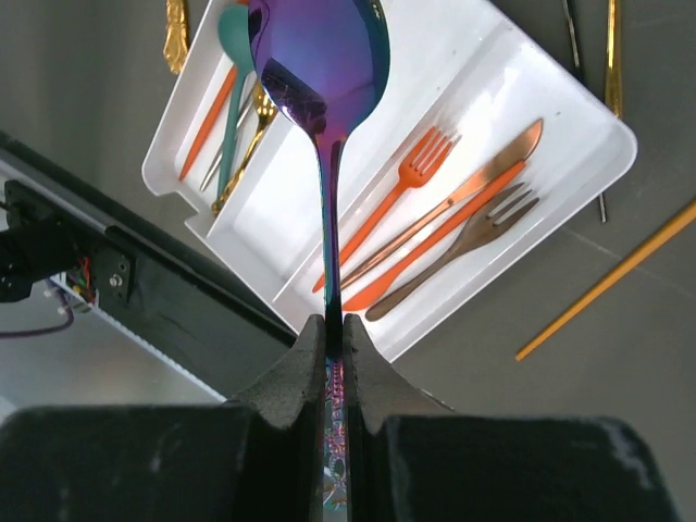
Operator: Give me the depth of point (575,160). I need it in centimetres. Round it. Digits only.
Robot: 26
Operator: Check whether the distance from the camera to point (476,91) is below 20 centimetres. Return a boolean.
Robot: false
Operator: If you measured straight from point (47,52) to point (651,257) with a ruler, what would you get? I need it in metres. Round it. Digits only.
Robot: 0.54
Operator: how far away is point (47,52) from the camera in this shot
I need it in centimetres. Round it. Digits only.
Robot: 41
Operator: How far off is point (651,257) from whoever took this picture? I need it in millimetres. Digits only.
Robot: 266
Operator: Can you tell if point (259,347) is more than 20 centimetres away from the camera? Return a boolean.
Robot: true
